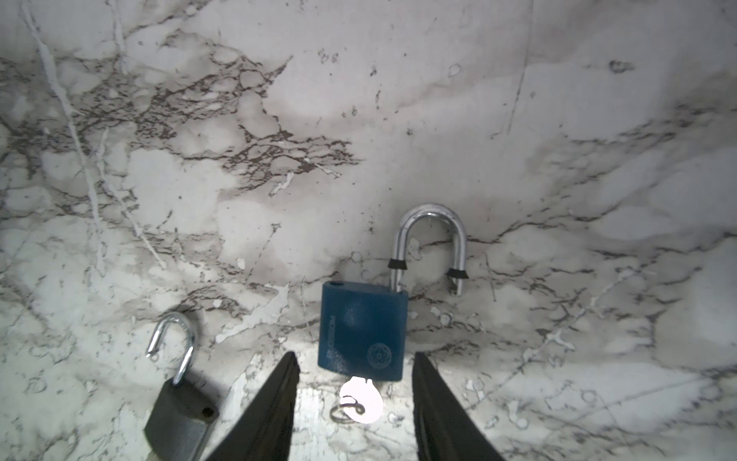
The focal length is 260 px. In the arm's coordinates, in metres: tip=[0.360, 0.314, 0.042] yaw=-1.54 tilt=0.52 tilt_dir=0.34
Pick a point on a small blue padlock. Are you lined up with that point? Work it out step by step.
Small blue padlock: pixel (364, 309)
Going straight down, the gripper lands at: (360, 351)
Error right in the picture ≈ 0.001 m
Error up in the picture ≈ 0.016 m
Picture right, in the arm's axes = (cos(yaw), sin(yaw)) = (cos(-1.54), sin(-1.54)) = (0.031, -1.000)
Picture up, in the arm's axes = (-sin(yaw), cos(yaw)) = (1.000, 0.031)
Move = error right × picture right + error up × picture up = 0.001 × (0.031, -1.000) + 0.016 × (1.000, 0.031) = (0.016, -0.001) m
Target = tip + move = (0.360, 0.314) + (0.016, -0.001) = (0.376, 0.313) m
Distance to move = √(0.016² + (-0.001)²) = 0.016 m
Lined up (within 0.02 m)? 0.016 < 0.02, so yes
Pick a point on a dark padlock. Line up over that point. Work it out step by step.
Dark padlock: pixel (182, 417)
Going straight down, the gripper lands at: (360, 351)
Error right in the picture ≈ -0.087 m
Error up in the picture ≈ -0.037 m
Picture right, in the arm's axes = (cos(yaw), sin(yaw)) = (cos(-1.54), sin(-1.54)) = (0.031, -1.000)
Picture up, in the arm's axes = (-sin(yaw), cos(yaw)) = (1.000, 0.031)
Move = error right × picture right + error up × picture up = -0.087 × (0.031, -1.000) + (-0.037) × (1.000, 0.031) = (-0.040, 0.086) m
Target = tip + move = (0.360, 0.314) + (-0.040, 0.086) = (0.320, 0.400) m
Distance to move = √((-0.040)² + 0.086²) = 0.095 m
Lined up to begin with (within 0.02 m)? 0.095 ≥ 0.02, so no
